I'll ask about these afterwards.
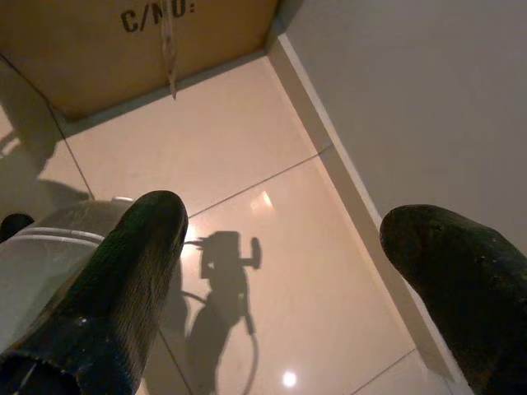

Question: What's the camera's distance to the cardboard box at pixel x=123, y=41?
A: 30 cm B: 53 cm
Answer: B

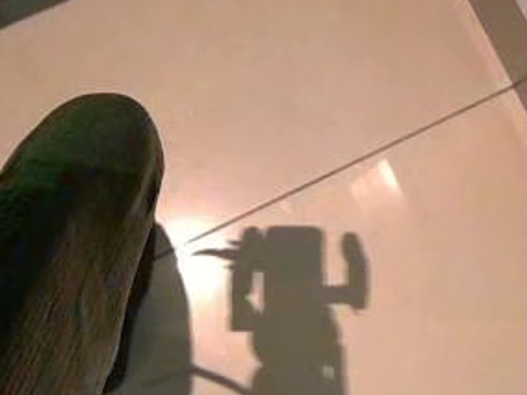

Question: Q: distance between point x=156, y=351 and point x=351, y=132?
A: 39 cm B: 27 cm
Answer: B

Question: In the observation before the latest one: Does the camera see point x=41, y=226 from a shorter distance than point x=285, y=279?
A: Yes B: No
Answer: A

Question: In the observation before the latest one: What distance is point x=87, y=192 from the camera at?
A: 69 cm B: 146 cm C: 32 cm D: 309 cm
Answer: A

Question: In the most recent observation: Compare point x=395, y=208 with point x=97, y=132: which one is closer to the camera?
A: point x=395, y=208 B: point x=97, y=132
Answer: B

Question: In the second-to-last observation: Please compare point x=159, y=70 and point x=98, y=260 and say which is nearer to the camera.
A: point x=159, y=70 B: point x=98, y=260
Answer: B

